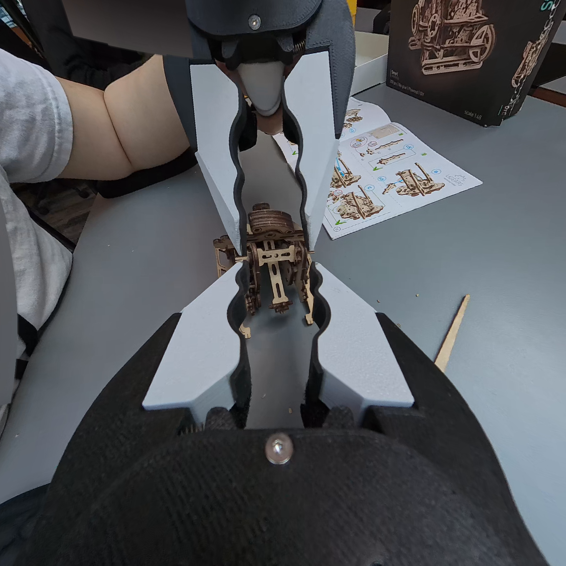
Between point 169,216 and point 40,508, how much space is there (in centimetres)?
27.5

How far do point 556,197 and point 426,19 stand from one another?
24.4 cm

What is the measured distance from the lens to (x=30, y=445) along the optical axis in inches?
6.92

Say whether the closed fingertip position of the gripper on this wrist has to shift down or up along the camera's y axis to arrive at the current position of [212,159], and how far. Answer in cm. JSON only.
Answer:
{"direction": "up", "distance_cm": 5.7}

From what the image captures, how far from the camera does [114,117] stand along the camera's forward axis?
0.970ft

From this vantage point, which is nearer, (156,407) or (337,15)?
(156,407)

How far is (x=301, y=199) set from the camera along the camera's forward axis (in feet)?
0.855

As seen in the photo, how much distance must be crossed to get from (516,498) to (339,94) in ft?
0.688

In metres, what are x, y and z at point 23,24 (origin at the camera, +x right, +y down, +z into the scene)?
(-1.094, -1.093, 1.002)

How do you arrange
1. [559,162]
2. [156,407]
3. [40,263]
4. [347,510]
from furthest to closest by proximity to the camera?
[40,263], [559,162], [156,407], [347,510]

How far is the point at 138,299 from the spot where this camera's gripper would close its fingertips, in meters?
0.165

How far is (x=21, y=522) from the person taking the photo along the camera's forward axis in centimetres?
13.1

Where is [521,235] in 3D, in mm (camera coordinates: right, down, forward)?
(175, -35, 175)

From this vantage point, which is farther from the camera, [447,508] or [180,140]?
[180,140]

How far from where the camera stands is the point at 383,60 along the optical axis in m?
0.350

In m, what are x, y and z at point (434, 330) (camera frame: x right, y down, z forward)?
(0.098, 0.031, 0.153)

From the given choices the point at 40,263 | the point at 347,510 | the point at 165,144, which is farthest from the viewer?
the point at 165,144

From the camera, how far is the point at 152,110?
28.4 centimetres

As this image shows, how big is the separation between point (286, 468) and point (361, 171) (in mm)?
280

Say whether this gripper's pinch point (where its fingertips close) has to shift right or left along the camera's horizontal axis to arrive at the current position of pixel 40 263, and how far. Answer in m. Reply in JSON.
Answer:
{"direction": "left", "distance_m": 0.245}

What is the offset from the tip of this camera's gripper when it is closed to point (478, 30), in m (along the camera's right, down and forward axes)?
(0.184, -0.223, 0.069)

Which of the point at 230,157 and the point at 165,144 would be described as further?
the point at 165,144

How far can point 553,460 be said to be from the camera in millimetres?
109

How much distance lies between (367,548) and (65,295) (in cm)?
34.6

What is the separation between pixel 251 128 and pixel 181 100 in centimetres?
4.5

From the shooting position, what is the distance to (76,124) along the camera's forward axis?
0.275 m

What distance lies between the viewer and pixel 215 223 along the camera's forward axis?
0.275 m
